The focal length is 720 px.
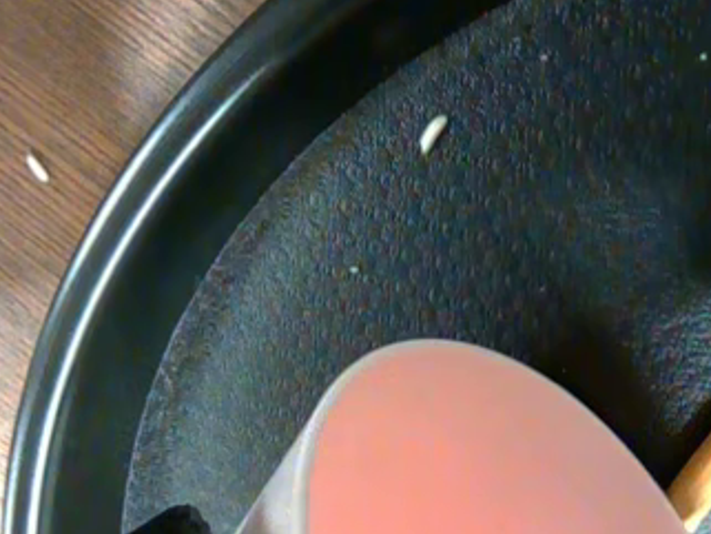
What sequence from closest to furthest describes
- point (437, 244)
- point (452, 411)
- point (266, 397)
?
point (452, 411), point (437, 244), point (266, 397)

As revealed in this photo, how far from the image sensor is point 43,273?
0.576 ft

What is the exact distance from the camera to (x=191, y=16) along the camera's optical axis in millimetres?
147

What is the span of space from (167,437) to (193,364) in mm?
20

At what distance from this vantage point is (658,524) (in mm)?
113

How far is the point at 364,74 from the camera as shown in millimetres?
126

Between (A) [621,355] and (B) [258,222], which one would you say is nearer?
(A) [621,355]

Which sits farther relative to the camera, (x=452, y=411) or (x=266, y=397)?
(x=266, y=397)

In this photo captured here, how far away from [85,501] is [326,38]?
118 millimetres

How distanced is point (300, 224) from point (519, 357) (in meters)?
0.049

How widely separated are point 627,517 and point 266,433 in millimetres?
77

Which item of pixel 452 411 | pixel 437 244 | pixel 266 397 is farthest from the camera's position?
pixel 266 397

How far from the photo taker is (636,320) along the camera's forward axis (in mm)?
120

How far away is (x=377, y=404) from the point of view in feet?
0.346

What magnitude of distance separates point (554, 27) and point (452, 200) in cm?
3.4

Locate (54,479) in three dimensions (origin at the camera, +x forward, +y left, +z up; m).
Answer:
(0.164, 0.064, -0.046)

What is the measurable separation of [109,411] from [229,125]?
72 mm

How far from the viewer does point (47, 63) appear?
0.162m

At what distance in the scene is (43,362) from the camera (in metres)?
0.152

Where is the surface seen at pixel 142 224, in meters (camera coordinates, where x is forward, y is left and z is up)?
(0.137, 0.038, 0.008)

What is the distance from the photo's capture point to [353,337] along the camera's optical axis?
14.3 centimetres

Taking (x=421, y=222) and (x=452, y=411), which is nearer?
(x=452, y=411)

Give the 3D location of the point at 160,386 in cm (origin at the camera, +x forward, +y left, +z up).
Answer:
(16.2, 4.1, -2.6)
